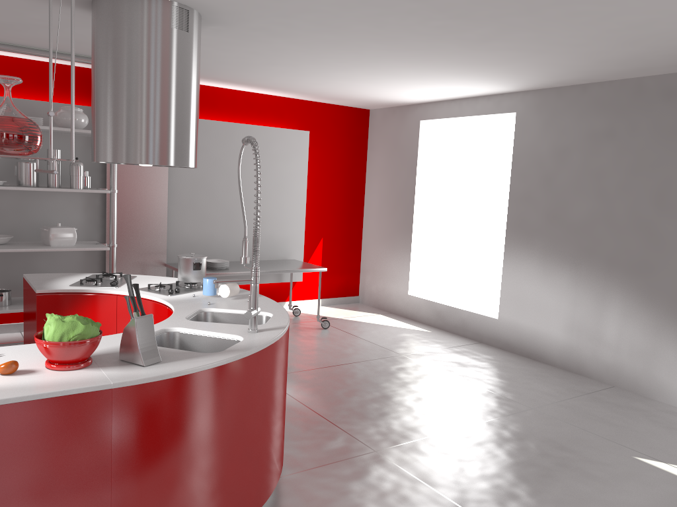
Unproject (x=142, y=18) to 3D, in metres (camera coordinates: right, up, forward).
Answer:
(-1.12, 1.34, 3.34)

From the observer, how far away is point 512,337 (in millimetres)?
5909

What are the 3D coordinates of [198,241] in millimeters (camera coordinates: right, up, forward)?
(-1508, 125, 6322)

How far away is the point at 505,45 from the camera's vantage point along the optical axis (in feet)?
13.2

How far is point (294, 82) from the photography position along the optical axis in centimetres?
594

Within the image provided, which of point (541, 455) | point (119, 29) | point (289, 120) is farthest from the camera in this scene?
point (289, 120)

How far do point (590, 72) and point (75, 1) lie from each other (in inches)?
150

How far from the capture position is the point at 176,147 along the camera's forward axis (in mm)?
3534

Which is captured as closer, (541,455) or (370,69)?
(541,455)

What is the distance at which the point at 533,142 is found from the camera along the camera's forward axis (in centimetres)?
565

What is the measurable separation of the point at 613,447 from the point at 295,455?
6.79 ft

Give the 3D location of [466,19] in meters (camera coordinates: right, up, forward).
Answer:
(0.75, 1.38, 3.45)

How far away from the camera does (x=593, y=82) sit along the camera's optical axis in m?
5.13

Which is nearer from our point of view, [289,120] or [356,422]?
[356,422]

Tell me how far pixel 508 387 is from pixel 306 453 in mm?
2125

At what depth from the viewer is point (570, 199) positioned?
17.5 feet

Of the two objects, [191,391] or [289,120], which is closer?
[191,391]

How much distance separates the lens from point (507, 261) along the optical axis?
234 inches

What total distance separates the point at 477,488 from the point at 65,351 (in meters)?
2.25

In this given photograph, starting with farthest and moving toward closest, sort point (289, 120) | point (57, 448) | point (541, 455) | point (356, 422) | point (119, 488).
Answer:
point (289, 120)
point (356, 422)
point (541, 455)
point (119, 488)
point (57, 448)

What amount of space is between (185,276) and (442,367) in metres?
2.64

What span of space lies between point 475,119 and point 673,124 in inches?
90.0

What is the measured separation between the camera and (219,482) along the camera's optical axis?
2.38 meters
